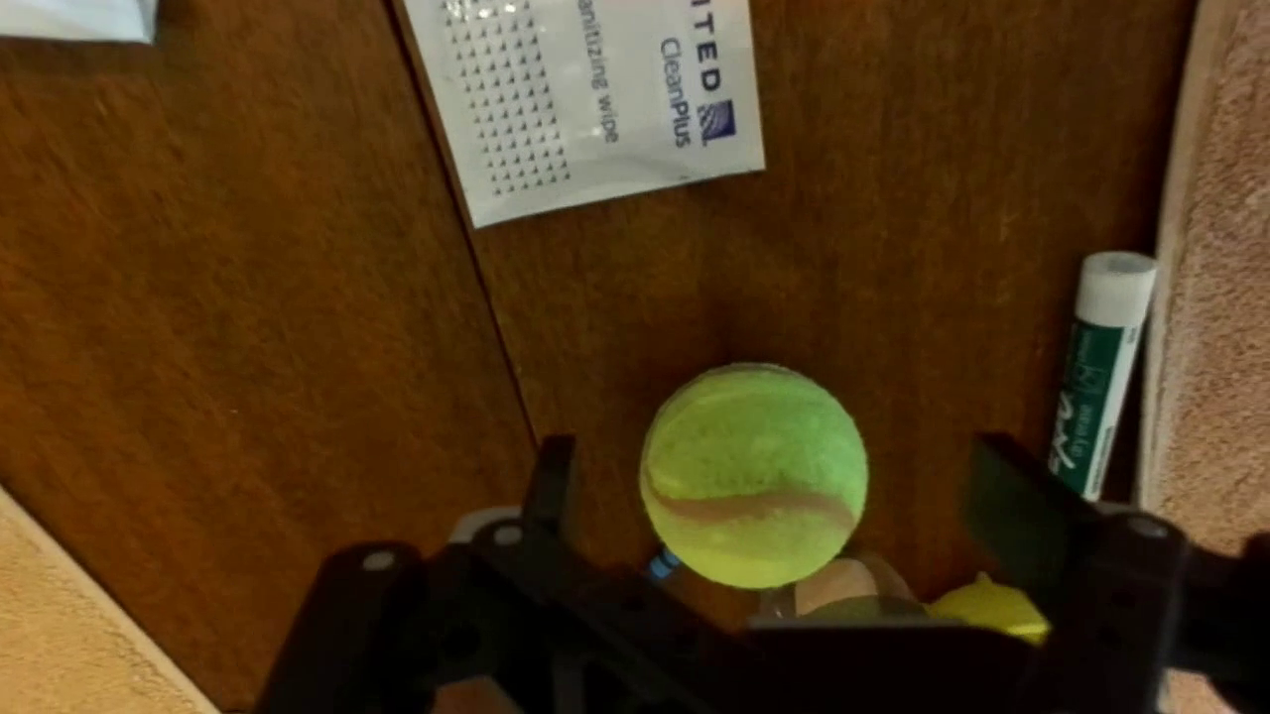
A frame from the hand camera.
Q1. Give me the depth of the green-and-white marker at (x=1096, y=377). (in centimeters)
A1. Approximately 22.2 cm.

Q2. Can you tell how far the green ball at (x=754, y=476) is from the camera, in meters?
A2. Approximately 0.184 m.

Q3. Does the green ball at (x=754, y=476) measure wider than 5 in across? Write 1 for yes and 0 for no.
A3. 0

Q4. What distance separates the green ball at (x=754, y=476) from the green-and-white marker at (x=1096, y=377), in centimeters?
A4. Approximately 11.9 cm.

